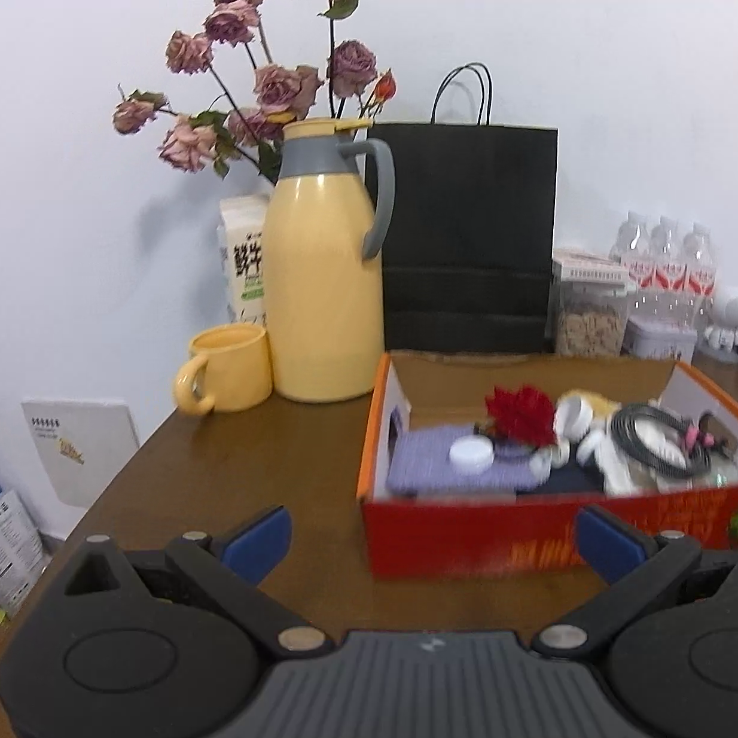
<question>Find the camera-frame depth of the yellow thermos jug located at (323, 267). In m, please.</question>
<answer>0.443 meters</answer>
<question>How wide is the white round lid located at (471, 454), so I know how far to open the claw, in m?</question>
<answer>0.032 meters</answer>
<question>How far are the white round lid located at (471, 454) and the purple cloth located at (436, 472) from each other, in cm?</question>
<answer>2.7 centimeters</answer>
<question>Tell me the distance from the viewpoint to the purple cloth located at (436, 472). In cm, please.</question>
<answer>30.4 centimeters</answer>
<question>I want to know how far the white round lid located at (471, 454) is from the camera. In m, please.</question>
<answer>0.309 meters</answer>
